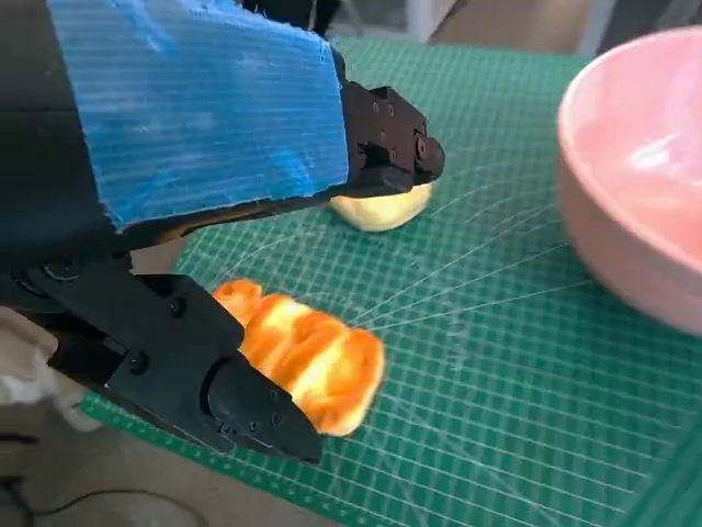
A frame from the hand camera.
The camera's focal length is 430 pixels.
| estimated depth of the long bread at [308, 358] | 208 millimeters |
| distance from camera to the point at [550, 503] | 208 millimeters |
| est. distance the long bread at [308, 358] to the point at [137, 497] | 811 millimeters |
| greater camera distance (the point at [338, 314], the point at [483, 447]) | the point at [338, 314] |
| closest between the point at [137, 497] and the point at [466, 343] | the point at [466, 343] |
| Euclidean distance the point at [248, 239] to the point at [324, 26] | 1371 millimeters |
